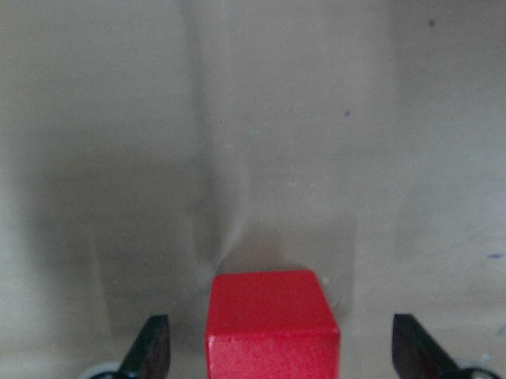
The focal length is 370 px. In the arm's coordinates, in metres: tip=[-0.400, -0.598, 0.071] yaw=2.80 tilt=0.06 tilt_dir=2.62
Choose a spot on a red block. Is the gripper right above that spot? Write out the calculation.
Red block: pixel (273, 329)
Where the gripper would land: (283, 321)
Offset right in the picture: about -0.004 m
Offset up in the picture: about -0.003 m
Picture right, in the arm's axes = (cos(yaw), sin(yaw)) = (cos(2.80), sin(2.80)) = (-0.942, 0.335)
Picture up, in the arm's axes = (-sin(yaw), cos(yaw)) = (-0.335, -0.942)
Move = offset right * picture right + offset up * picture up = -0.004 * (-0.942, 0.335) + (-0.003) * (-0.335, -0.942) = (0.005, 0.001) m
Goal = tip + move = (-0.400, -0.598) + (0.005, 0.001) = (-0.395, -0.597) m
Length of the move = sqrt(0.005^2 + 0.001^2) = 0.005 m
Lined up (within 0.02 m)? 0.005 < 0.02, so yes
